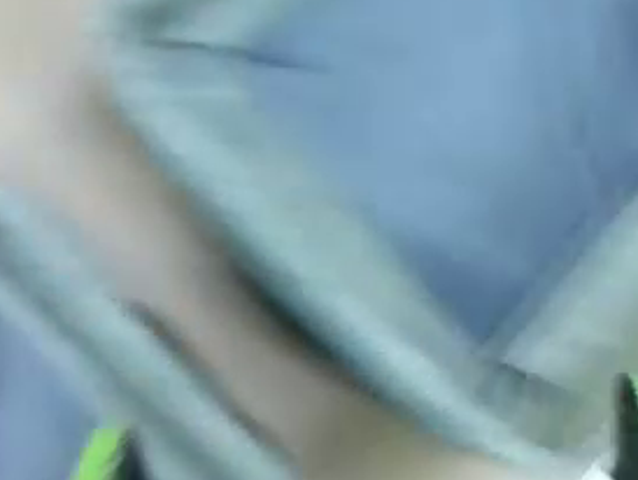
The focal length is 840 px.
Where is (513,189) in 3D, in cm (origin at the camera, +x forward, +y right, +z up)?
(34.4, 8.1, 2.0)

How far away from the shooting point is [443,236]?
0.336 m

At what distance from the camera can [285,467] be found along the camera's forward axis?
1.077 feet

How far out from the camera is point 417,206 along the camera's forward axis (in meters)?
0.335

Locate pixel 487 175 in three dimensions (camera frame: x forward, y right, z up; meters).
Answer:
(0.343, 0.070, 0.026)

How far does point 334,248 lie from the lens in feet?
1.008

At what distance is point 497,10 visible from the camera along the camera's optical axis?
1.140 ft

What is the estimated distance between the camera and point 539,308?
336 mm

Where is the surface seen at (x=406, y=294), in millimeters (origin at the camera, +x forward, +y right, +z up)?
(324, 34, -21)

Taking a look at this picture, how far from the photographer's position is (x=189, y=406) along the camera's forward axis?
24.5 centimetres

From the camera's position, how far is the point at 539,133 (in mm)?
348

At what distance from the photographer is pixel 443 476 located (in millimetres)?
341

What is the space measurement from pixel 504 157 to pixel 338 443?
0.445ft
